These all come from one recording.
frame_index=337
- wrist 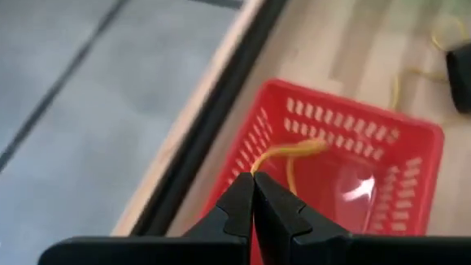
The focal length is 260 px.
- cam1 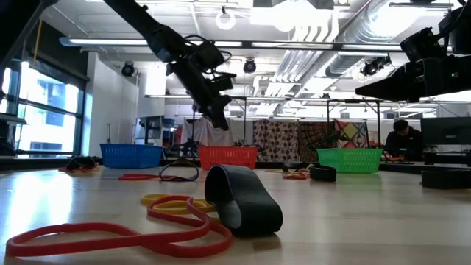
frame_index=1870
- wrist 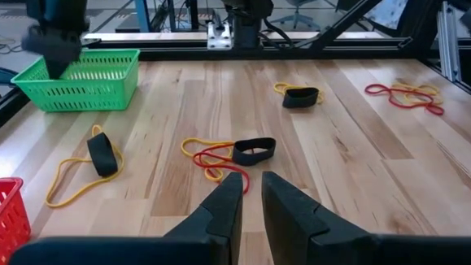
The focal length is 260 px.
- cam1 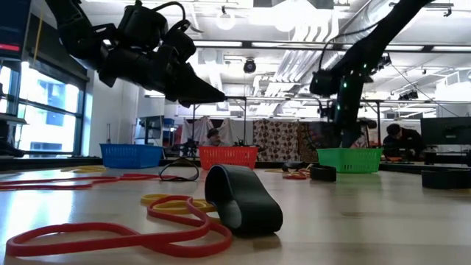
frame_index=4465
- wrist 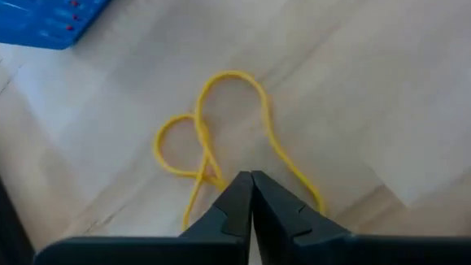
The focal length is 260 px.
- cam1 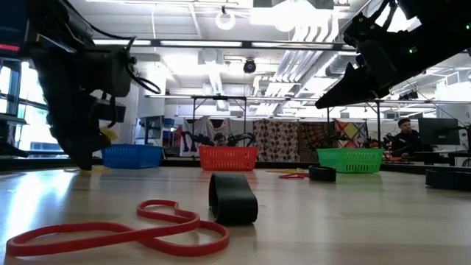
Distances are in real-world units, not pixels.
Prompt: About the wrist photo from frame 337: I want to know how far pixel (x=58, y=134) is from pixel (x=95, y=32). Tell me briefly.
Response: approx 19.0 in

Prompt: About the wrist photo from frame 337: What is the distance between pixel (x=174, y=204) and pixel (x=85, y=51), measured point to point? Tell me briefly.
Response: Best guess: 45.2 in.

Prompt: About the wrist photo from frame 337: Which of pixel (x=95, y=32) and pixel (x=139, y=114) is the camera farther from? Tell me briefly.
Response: Probably pixel (x=95, y=32).

